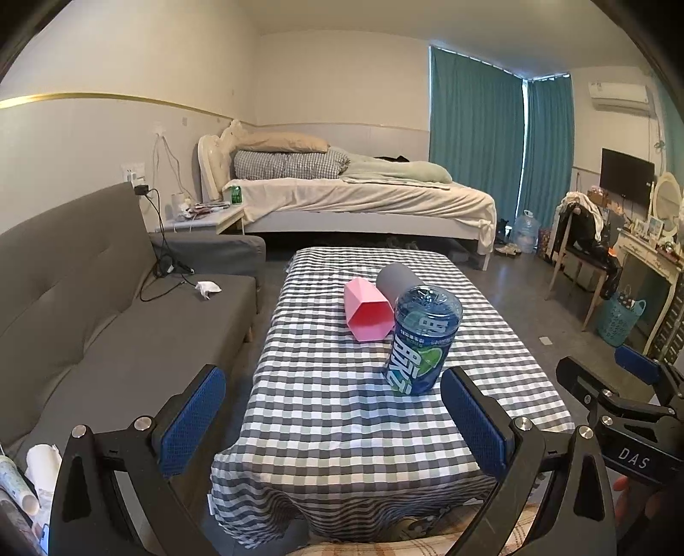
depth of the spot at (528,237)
7.5 feet
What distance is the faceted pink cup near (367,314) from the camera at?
1.1 feet
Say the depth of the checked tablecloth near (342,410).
0.8 feet
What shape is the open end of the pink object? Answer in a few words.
Roughly hexagonal
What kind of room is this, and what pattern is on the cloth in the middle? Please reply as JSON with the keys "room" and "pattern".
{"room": "bedroom with a sofa", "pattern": "checked"}
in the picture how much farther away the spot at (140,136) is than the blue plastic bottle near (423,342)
2.0 feet
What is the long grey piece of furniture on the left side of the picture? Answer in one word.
Sofa
